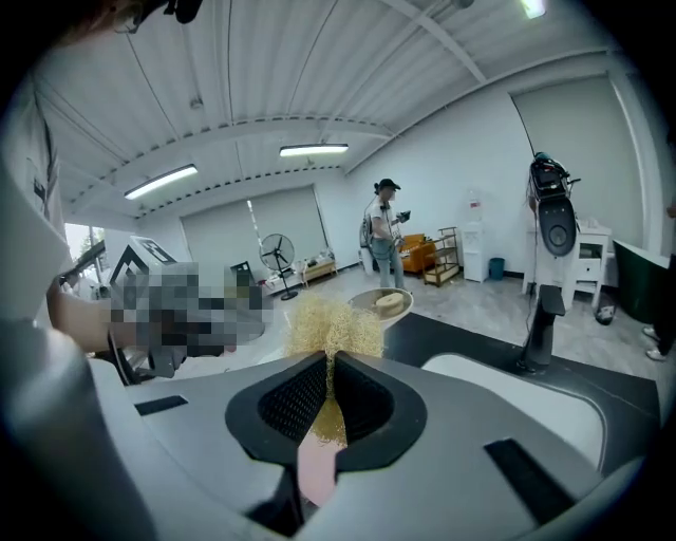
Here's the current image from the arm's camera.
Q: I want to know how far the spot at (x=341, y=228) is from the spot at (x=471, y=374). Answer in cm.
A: 398.1 centimetres.
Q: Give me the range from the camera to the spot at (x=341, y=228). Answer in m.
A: 4.002 metres.
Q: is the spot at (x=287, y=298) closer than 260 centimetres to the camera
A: No.
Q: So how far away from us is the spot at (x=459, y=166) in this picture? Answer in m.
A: 1.739 metres.
